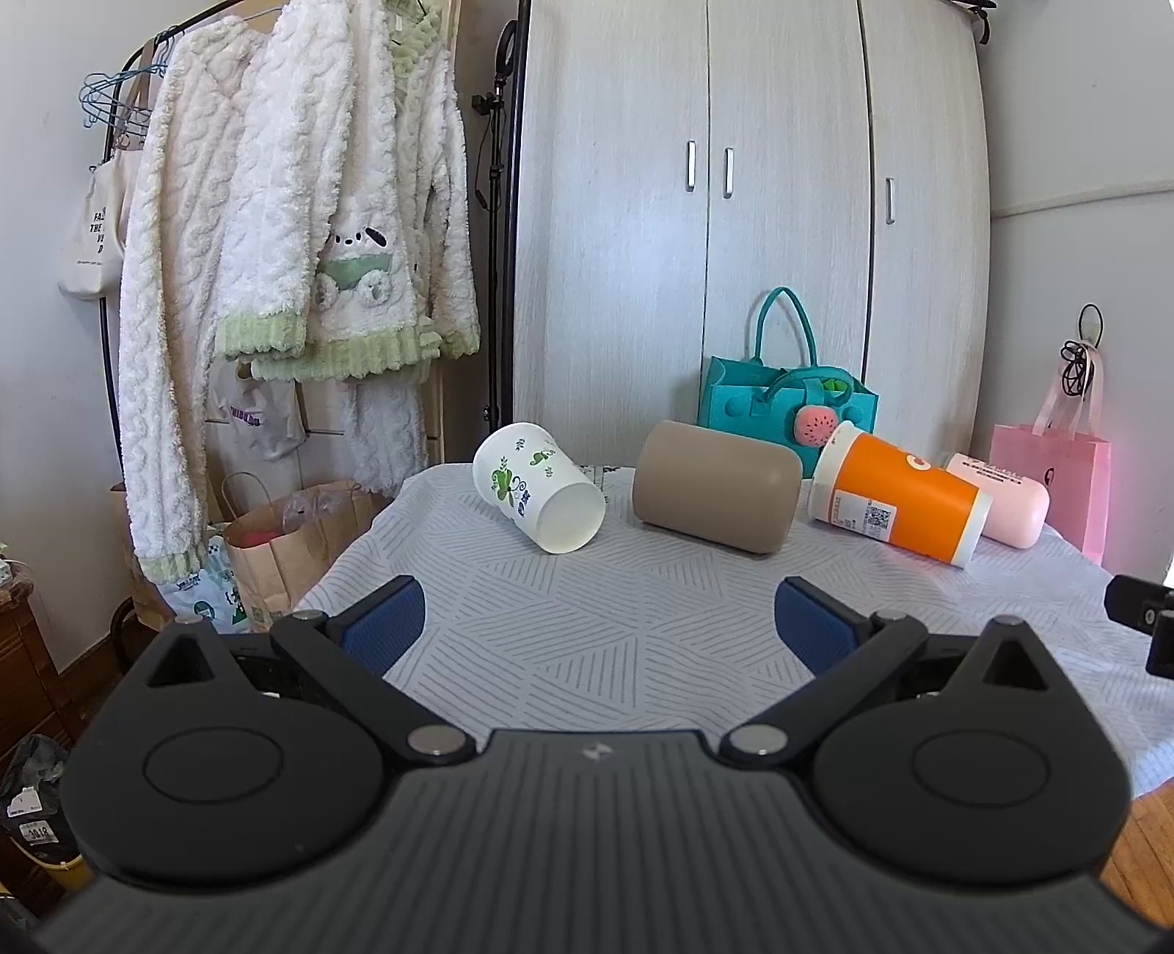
> Which one is more distant from the lens: the striped grey cloth or the orange paper cup at (870, 488)?
the orange paper cup
> For a 150 mm opening, is the tan cup at (711, 485) narrow enough?
yep
> what length is the tan cup at (711, 485)
[millimetres]
about 110 mm
> depth of the tan cup at (711, 485)
[millimetres]
about 351 mm
> Find the depth of the brown paper bag at (279, 571). [millimetres]
about 837 mm
